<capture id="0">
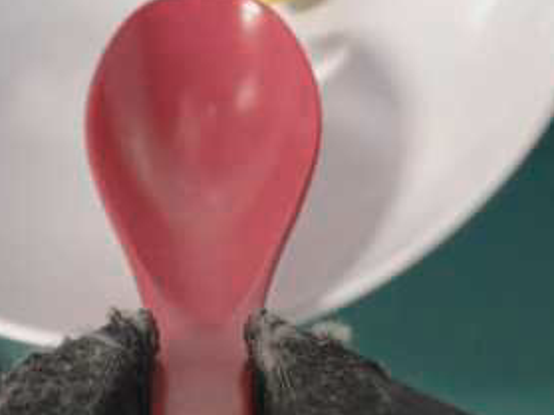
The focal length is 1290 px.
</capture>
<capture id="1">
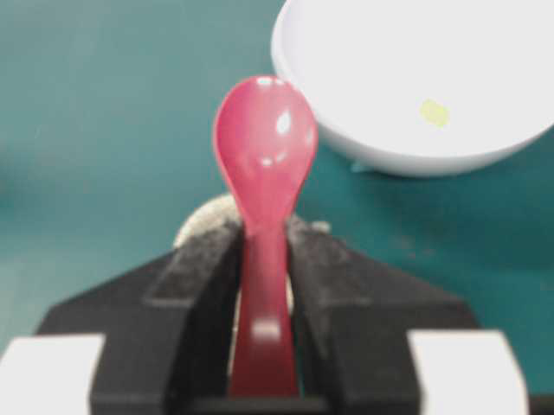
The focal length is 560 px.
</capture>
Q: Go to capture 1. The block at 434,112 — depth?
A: 32.6 centimetres
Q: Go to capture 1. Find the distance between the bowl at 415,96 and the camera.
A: 33.7 centimetres
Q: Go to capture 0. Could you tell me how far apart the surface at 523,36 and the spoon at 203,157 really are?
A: 5.5 centimetres
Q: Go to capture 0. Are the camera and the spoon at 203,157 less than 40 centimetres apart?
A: yes
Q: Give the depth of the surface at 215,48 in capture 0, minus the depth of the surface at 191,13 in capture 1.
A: -19.3 centimetres
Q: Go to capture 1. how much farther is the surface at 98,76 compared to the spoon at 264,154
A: 17.3 centimetres
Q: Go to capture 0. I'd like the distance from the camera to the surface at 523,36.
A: 21.0 centimetres
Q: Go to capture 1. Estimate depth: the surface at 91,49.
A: 39.0 centimetres
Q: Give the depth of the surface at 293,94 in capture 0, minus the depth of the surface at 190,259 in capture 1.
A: 10.1 centimetres
